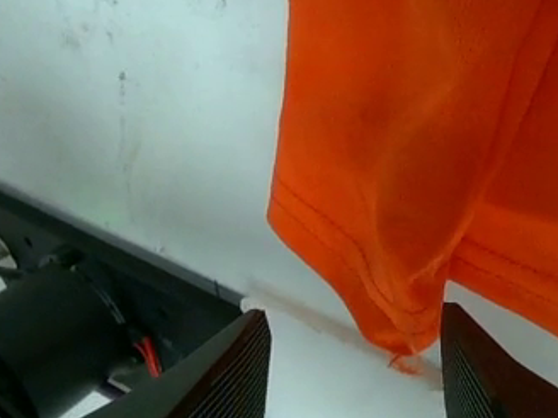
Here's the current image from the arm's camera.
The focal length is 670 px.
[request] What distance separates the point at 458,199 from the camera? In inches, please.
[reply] It's about 5.8 inches away.
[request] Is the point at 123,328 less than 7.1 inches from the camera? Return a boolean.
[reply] false
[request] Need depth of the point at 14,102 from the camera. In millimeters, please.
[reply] 316 millimeters.
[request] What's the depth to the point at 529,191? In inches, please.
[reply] Depth: 6.2 inches.
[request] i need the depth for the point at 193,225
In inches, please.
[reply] Estimated at 10.5 inches.
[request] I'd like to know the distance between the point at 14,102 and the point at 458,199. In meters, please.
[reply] Somewhere around 0.234 meters.
